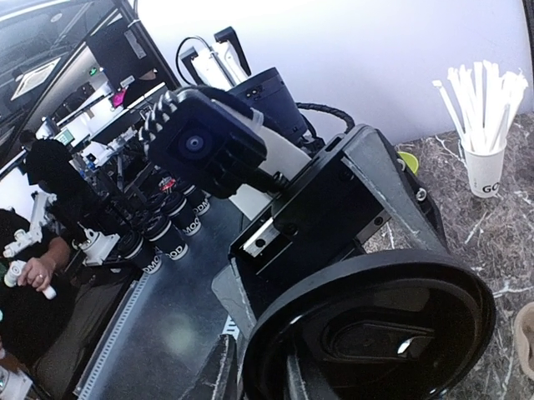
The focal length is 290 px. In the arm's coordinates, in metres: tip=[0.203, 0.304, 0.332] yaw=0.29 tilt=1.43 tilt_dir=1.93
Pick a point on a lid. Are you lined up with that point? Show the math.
Lid: at (375, 333)
Spot straight below the gripper: below the image
Offset right in the image: about 0.040 m
Offset up in the image: about 0.000 m
Image right, in the arm's axes = (cos(yaw), sin(yaw)) = (cos(0.29), sin(0.29)) = (0.958, 0.286)
Image up, in the arm's axes = (-sin(yaw), cos(yaw)) = (-0.286, 0.958)
Move = offset right * image right + offset up * image up = 0.040 * (0.958, 0.286) + 0.000 * (-0.286, 0.958) = (0.038, 0.011) m
Target = tip + move = (0.203, 0.304) + (0.038, 0.011) = (0.241, 0.315) m
Length of the move = sqrt(0.038^2 + 0.011^2) = 0.040 m
Lined up (within 0.02 m)? 0.040 >= 0.02, so no
